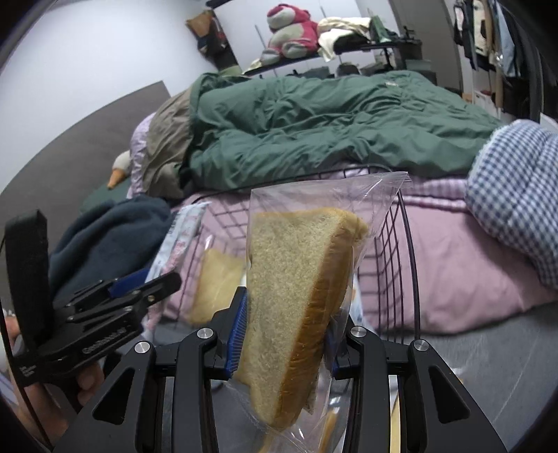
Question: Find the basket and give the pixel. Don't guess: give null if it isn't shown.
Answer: (401, 244)

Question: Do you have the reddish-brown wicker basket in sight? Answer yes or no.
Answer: no

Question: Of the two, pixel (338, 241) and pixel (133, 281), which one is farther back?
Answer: pixel (133, 281)

